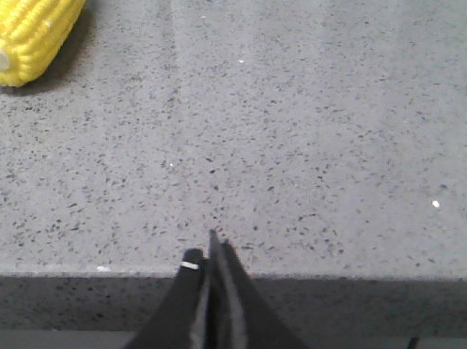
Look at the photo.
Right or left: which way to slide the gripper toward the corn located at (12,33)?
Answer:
Left
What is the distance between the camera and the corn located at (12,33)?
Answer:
Around 25.2 cm
